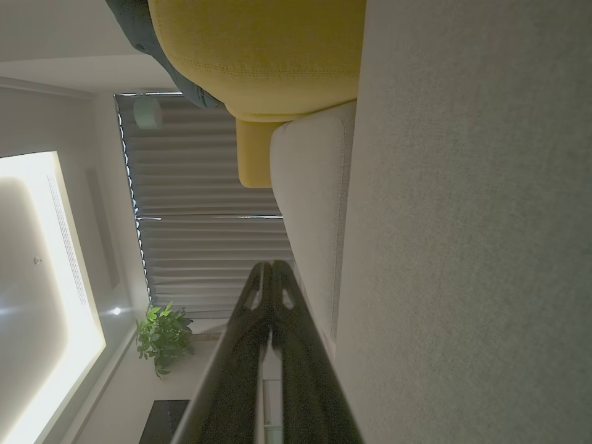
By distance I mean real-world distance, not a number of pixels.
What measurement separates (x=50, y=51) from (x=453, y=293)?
218.7 cm

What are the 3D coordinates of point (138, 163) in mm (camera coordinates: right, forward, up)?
(-1927, 3618, 723)

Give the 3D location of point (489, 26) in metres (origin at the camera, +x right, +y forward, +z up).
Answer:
(0.096, 0.164, 0.097)

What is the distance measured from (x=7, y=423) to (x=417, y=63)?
342.5 centimetres

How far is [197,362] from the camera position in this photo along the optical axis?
3358 millimetres

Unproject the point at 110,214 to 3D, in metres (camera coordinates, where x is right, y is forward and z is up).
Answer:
(-2.383, 3.721, 0.097)

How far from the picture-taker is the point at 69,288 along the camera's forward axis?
116.99 inches

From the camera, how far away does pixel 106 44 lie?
158.2cm

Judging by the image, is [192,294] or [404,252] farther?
[192,294]

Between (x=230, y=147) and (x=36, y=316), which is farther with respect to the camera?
(x=230, y=147)

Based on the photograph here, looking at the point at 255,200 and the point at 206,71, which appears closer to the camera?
the point at 206,71

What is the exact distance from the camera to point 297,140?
1053mm

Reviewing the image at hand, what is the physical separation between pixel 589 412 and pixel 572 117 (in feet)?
0.371

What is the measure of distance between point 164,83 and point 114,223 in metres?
2.011

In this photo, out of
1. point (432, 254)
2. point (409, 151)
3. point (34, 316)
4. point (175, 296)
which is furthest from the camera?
point (175, 296)

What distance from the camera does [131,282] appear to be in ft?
13.160

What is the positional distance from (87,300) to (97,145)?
5.952 ft

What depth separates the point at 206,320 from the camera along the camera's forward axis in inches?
169.35

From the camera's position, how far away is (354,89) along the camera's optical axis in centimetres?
56.8

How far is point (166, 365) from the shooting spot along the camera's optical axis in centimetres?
331.5

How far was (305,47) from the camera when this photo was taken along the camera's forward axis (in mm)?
486

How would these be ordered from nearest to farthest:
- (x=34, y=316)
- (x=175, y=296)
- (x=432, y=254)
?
(x=432, y=254) < (x=34, y=316) < (x=175, y=296)

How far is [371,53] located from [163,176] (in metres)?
3.792
